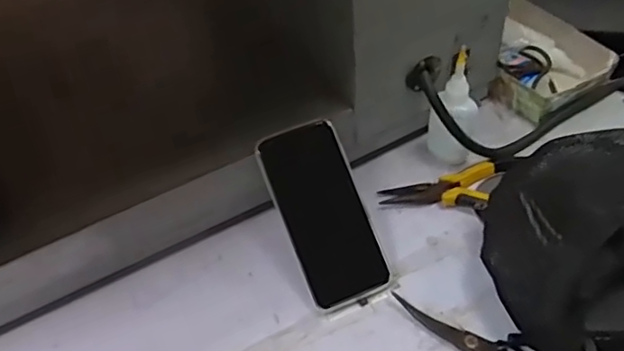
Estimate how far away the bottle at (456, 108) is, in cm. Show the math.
Edges: (468, 49), (441, 161)
True size across the view ≈ 11.5 cm
Size in the image = √((468 - 441)² + (161 - 49)²) = 115 px
Focal length ≈ 590 px
Depth = focal length · true size / size in the image = 590 · 11.5 / 115 = 59.0 cm
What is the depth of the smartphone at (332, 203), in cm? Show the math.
Edges: (289, 130), (357, 300)
True size across the view ≈ 16.7 cm
Size in the image = √((357 - 289)² + (300 - 130)²) = 183 px
Depth = focal length · true size / size in the image = 590 · 16.7 / 183 = 53.8 cm
